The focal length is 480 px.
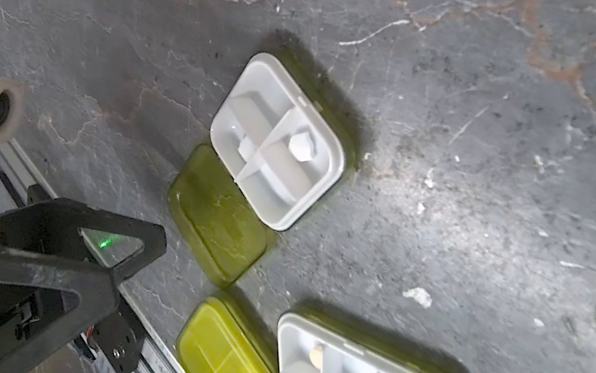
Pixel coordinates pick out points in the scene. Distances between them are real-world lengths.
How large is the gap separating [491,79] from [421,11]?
0.118 ft

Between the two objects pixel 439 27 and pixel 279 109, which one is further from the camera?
pixel 279 109

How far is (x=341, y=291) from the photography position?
26.1cm

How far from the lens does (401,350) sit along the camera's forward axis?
0.249m

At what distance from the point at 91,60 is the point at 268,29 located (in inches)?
7.23

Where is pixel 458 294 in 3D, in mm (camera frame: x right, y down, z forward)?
(65, 41, 221)

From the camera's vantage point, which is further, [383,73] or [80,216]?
[80,216]

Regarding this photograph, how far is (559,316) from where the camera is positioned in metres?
0.200

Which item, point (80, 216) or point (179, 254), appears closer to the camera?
point (80, 216)

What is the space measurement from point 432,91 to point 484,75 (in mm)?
20

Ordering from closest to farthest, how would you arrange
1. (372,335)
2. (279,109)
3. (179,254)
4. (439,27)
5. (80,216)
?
(439,27) < (279,109) < (372,335) < (80,216) < (179,254)

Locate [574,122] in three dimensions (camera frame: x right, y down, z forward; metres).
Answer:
(0.090, -0.021, 0.177)

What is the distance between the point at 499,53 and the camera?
0.601ft

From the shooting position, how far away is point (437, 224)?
21.8 centimetres

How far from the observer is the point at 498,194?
19.9 centimetres

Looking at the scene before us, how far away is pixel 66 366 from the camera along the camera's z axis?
21.79 inches

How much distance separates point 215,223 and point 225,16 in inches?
4.41

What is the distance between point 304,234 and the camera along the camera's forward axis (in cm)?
26.6

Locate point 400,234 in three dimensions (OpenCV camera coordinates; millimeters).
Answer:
(43, 19, 229)

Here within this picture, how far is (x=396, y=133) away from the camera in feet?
0.708

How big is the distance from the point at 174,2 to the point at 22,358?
0.635ft

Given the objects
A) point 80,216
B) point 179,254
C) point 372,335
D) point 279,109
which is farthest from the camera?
point 179,254

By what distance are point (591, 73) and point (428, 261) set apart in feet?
0.306
